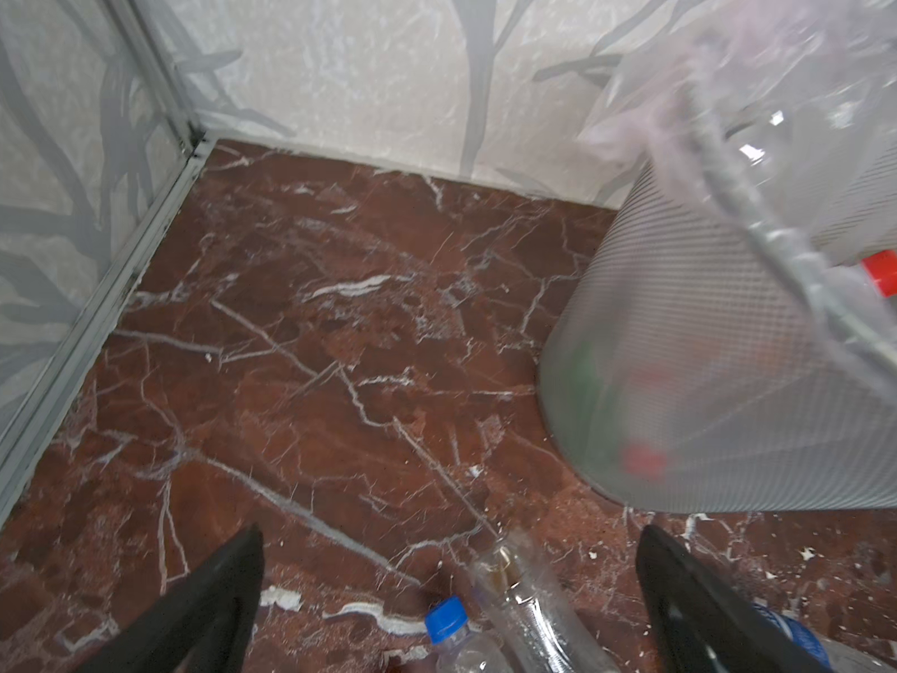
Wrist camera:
Question: If I tell the robot to shift its gripper leftward in the camera frame, will that help it reach the red cap at (883,264)?
a. yes
b. no
Answer: b. no

Question: To start with the rightmost of the two items in the image, which should the arm pick up, the red cap at (883,264) or the bottle at (453,643)?
a. the bottle
b. the red cap
Answer: b. the red cap

